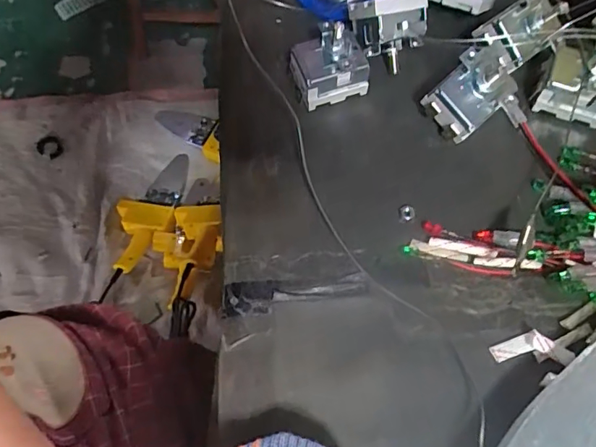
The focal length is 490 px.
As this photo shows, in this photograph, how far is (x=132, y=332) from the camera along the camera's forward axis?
357 millimetres

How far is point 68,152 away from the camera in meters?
1.197

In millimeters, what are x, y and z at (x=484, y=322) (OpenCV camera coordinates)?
(85, 45, 225)

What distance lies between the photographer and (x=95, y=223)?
43.33 inches

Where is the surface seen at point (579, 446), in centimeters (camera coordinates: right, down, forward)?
(10.5, 8.3, 18.4)

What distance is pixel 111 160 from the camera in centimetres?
118.5

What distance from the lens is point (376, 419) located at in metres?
0.208

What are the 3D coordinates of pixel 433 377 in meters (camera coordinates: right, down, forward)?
(0.059, 0.067, 0.214)

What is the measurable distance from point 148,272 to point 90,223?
0.185 m

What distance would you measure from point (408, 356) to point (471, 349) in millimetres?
29

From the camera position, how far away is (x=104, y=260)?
1.051 meters

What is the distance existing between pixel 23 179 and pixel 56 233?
20.4 cm

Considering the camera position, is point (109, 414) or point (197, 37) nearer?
point (109, 414)

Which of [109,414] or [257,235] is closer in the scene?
[257,235]

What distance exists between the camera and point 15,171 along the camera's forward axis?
1208mm

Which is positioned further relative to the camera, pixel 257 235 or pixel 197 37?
pixel 197 37

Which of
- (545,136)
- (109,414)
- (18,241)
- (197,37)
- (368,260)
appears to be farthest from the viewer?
(197,37)

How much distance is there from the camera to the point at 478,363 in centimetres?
21.8

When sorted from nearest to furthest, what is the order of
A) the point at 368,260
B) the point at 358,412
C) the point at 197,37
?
the point at 358,412 → the point at 368,260 → the point at 197,37

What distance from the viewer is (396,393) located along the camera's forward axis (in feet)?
0.694

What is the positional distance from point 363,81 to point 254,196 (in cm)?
8.8

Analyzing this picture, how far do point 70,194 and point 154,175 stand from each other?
21.1 cm

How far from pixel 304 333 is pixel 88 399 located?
17.2cm
